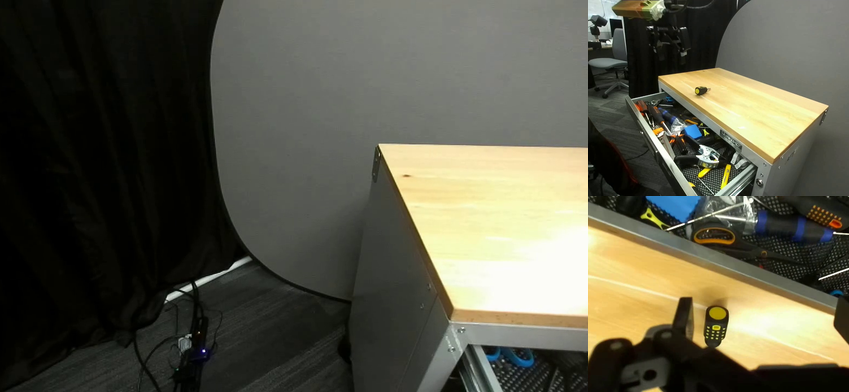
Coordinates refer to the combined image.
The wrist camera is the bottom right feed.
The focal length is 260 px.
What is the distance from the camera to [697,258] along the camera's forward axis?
322mm

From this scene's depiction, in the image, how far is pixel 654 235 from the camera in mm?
326

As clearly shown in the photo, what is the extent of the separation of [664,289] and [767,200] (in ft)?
0.617

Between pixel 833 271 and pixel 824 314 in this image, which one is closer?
pixel 824 314

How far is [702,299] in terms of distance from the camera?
331 mm

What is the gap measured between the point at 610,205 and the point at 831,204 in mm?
312

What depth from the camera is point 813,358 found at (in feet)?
1.248

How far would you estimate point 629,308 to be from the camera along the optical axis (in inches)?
13.59

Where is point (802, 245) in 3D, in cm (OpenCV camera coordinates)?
(13.4, -7.7, 40.9)

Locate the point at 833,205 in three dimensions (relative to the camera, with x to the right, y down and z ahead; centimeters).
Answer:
(15.5, -11.8, 34.2)

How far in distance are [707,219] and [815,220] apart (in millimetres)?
153

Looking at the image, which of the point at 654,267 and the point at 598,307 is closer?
the point at 654,267

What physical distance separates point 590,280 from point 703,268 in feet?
0.459

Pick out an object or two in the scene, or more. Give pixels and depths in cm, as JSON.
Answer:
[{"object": "desk", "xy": [588, 320], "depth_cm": 35.8}, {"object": "black-and-yellow screwdriver", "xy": [715, 326], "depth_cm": 30.7}]

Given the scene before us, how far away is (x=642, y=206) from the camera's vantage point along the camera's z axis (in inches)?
14.31

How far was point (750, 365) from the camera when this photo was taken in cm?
39.0

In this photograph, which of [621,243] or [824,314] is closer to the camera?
[621,243]

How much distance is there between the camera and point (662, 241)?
320mm
